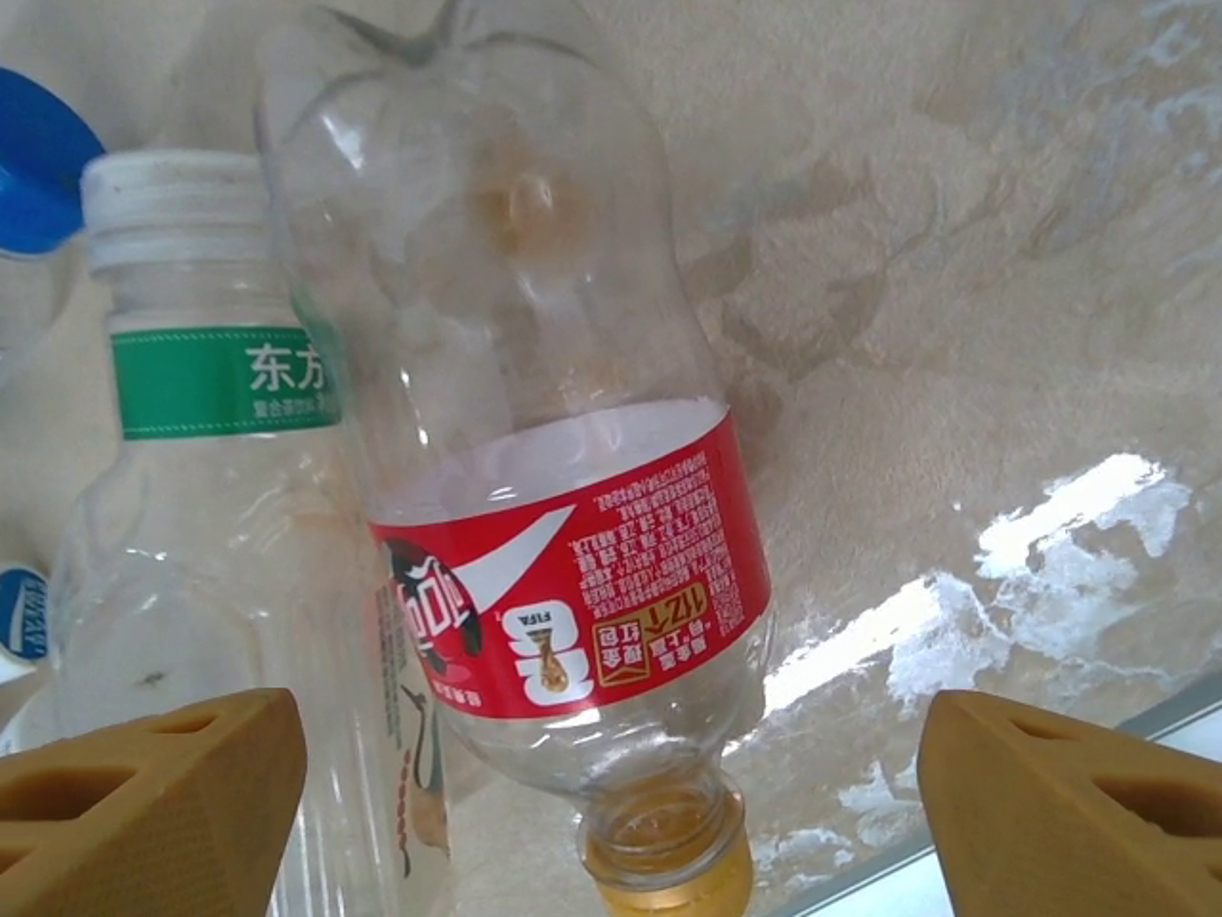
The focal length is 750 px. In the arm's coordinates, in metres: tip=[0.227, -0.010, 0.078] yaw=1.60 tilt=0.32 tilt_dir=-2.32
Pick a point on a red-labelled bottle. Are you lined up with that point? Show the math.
Red-labelled bottle: pixel (571, 575)
Spot straight below the gripper: (628, 685)
Offset right in the picture ~ -0.008 m
Offset up in the picture ~ 0.016 m
Picture right, in the arm's axes = (cos(yaw), sin(yaw)) = (cos(1.60), sin(1.60)) = (-0.029, 1.000)
Picture up, in the arm's axes = (-sin(yaw), cos(yaw)) = (-1.000, -0.029)
Move = offset right * picture right + offset up * picture up = -0.008 * (-0.029, 1.000) + 0.016 * (-1.000, -0.029) = (-0.016, -0.008) m
Target = tip + move = (0.227, -0.010) + (-0.016, -0.008) = (0.211, -0.018) m
Distance to move = sqrt((-0.016)**2 + (-0.008)**2) = 0.018 m
Lined up (within 0.02 m)? 0.018 < 0.02, so yes
